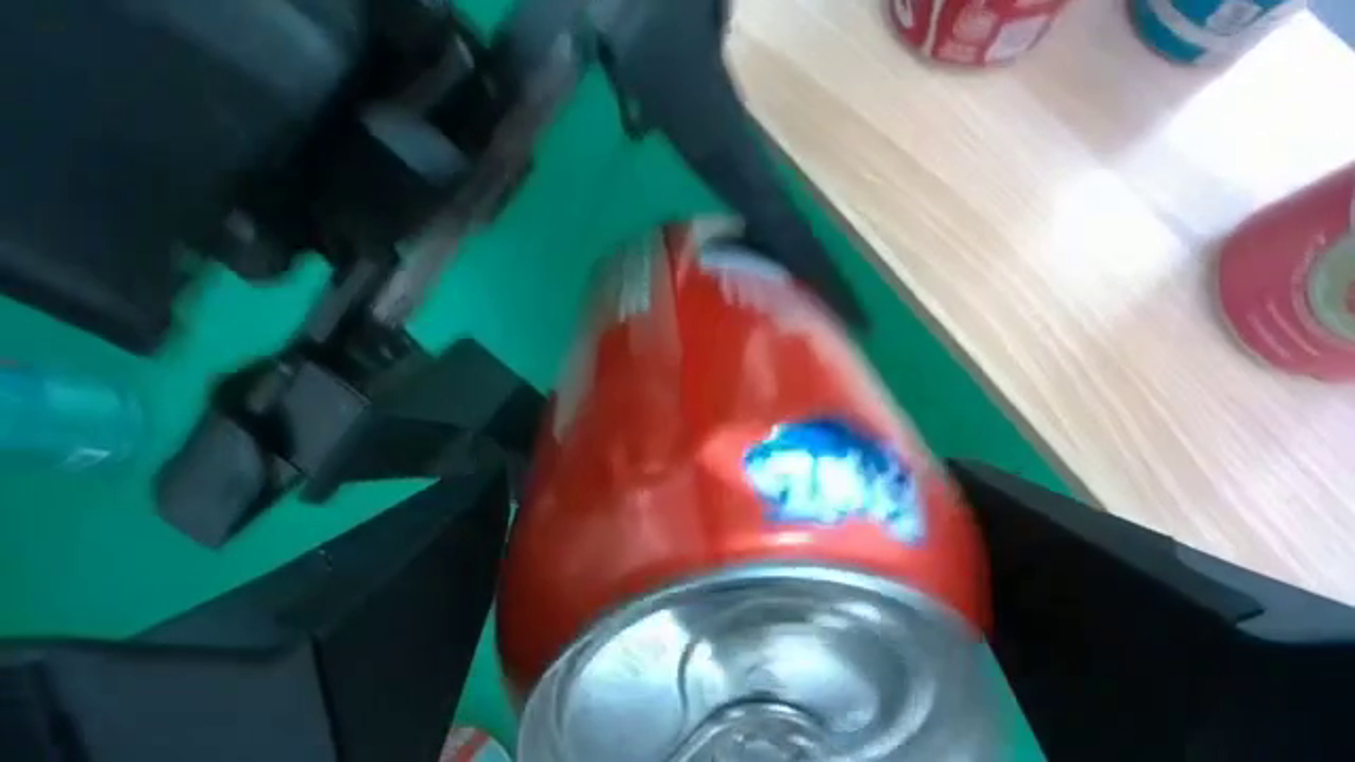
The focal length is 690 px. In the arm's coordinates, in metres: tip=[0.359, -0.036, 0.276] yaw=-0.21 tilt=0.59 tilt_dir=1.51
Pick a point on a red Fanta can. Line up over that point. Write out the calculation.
Red Fanta can: at (746, 583)
Going straight down, the gripper lands at: (739, 491)
Gap right in the image: about 0.000 m
Gap up in the image: about -0.011 m
Image right, in the arm's axes = (cos(yaw), sin(yaw)) = (cos(-0.21), sin(-0.21)) = (0.978, -0.208)
Image up, in the arm's axes = (-sin(yaw), cos(yaw)) = (0.208, 0.978)
Move = gap right * image right + gap up * image up = 0.000 * (0.978, -0.208) + (-0.011) * (0.208, 0.978) = (-0.002, -0.011) m
New position = tip + move = (0.359, -0.036) + (-0.002, -0.011) = (0.357, -0.047) m
Distance to move = sqrt((-0.002)^2 + (-0.011)^2) = 0.011 m
Already lined up (within 0.02 m)? 0.011 < 0.02, so yes
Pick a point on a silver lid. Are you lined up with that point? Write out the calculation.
Silver lid: at (778, 663)
Going straight down, the gripper lands at: (739, 491)
Gap right in the image: about 0.004 m
Gap up in the image: about -0.021 m
Image right, in the arm's axes = (cos(yaw), sin(yaw)) = (cos(-0.21), sin(-0.21)) = (0.978, -0.208)
Image up, in the arm's axes = (-sin(yaw), cos(yaw)) = (0.208, 0.978)
Move = gap right * image right + gap up * image up = 0.004 * (0.978, -0.208) + (-0.021) * (0.208, 0.978) = (0.000, -0.021) m
New position = tip + move = (0.359, -0.036) + (0.000, -0.021) = (0.359, -0.057) m
Distance to move = sqrt(0.000^2 + (-0.021)^2) = 0.021 m
Lined up (within 0.02 m)? 0.021 >= 0.02, so no
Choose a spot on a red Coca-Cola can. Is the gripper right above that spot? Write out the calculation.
Red Coca-Cola can: at (977, 32)
Going straight down, the gripper lands at: (739, 491)
Gap right in the image: about 0.086 m
Gap up in the image: about 0.163 m
Image right, in the arm's axes = (cos(yaw), sin(yaw)) = (cos(-0.21), sin(-0.21)) = (0.978, -0.208)
Image up, in the arm's axes = (-sin(yaw), cos(yaw)) = (0.208, 0.978)
Move = gap right * image right + gap up * image up = 0.086 * (0.978, -0.208) + 0.163 * (0.208, 0.978) = (0.118, 0.142) m
New position = tip + move = (0.359, -0.036) + (0.118, 0.142) = (0.477, 0.106) m
Distance to move = sqrt(0.118^2 + 0.142^2) = 0.185 m
Lined up (within 0.02 m)? 0.185 >= 0.02, so no
